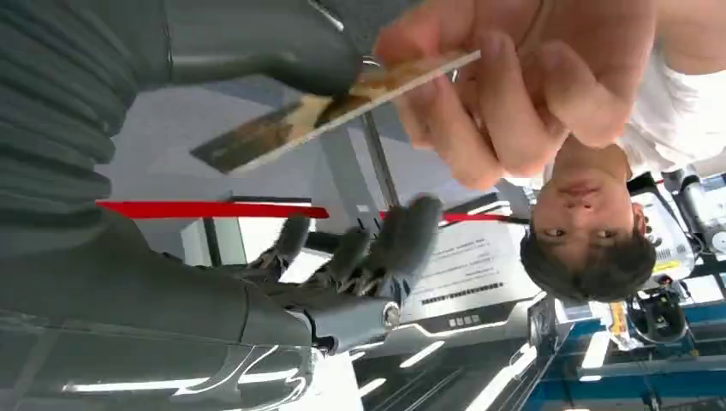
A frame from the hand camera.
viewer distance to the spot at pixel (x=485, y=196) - 770.6 cm
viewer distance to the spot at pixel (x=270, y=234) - 355.0 cm
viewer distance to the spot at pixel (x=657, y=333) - 161.2 cm
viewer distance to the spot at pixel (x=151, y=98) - 175.3 cm
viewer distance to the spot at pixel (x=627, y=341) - 161.1 cm
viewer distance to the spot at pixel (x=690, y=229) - 164.5 cm
